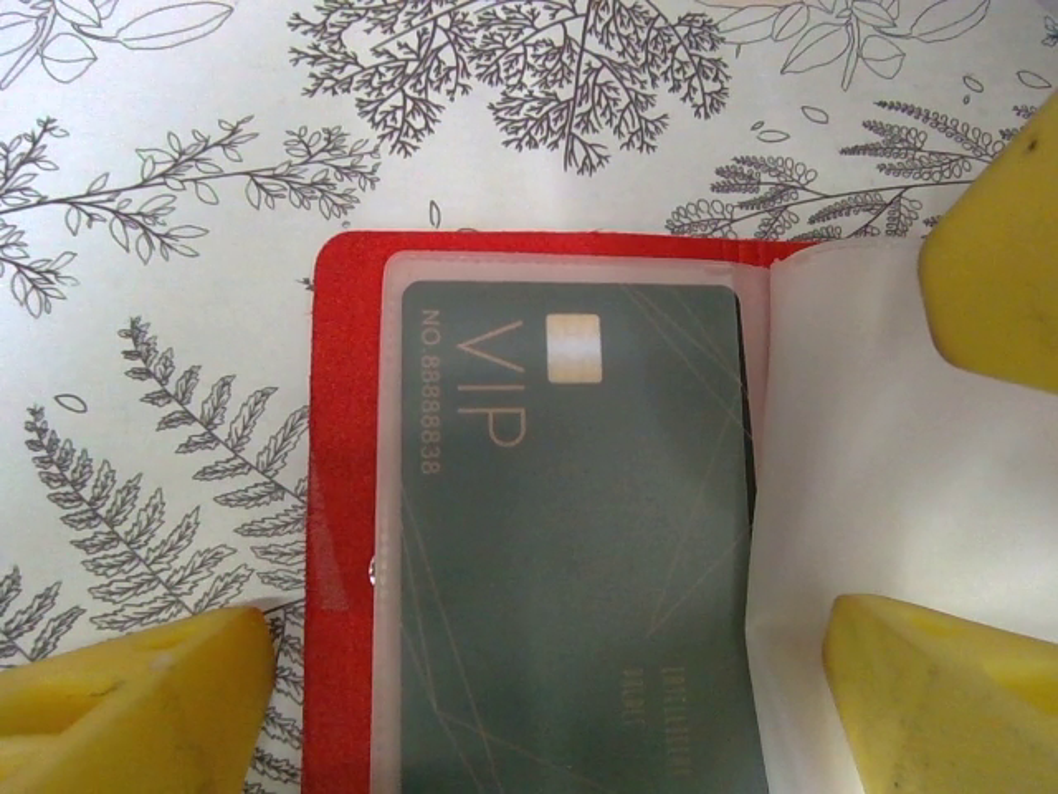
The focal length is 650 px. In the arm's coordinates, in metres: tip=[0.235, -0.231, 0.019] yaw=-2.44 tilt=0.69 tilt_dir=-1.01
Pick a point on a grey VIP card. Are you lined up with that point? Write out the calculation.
Grey VIP card: at (579, 546)
Where the gripper would land if lowered straight down: (547, 633)
Gap right in the image ≈ 0.005 m
Gap up in the image ≈ 0.013 m
Image right, in the arm's axes = (cos(yaw), sin(yaw)) = (cos(-2.44), sin(-2.44)) = (-0.764, -0.645)
Image up, in the arm's axes = (-sin(yaw), cos(yaw)) = (0.645, -0.764)
Move = gap right · image right + gap up · image up = 0.005 · (-0.764, -0.645) + 0.013 · (0.645, -0.764) = (0.005, -0.013) m
Target = tip + move = (0.235, -0.231) + (0.005, -0.013) = (0.240, -0.244) m
Length of the move = √(0.005² + (-0.013)²) = 0.014 m
Lined up (within 0.02 m)? 0.014 < 0.02, so yes
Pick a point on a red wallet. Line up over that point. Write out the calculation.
Red wallet: at (346, 495)
Where the gripper would land if lowered straight down: (547, 633)
Gap right in the image ≈ -0.030 m
Gap up in the image ≈ 0.020 m
Image right, in the arm's axes = (cos(yaw), sin(yaw)) = (cos(-2.44), sin(-2.44)) = (-0.764, -0.645)
Image up, in the arm's axes = (-sin(yaw), cos(yaw)) = (0.645, -0.764)
Move = gap right · image right + gap up · image up = -0.030 · (-0.764, -0.645) + 0.020 · (0.645, -0.764) = (0.036, 0.004) m
Target = tip + move = (0.235, -0.231) + (0.036, 0.004) = (0.271, -0.227) m
Length of the move = √(0.036² + 0.004²) = 0.036 m
Lined up to begin with (within 0.02 m)? 0.036 ≥ 0.02, so no
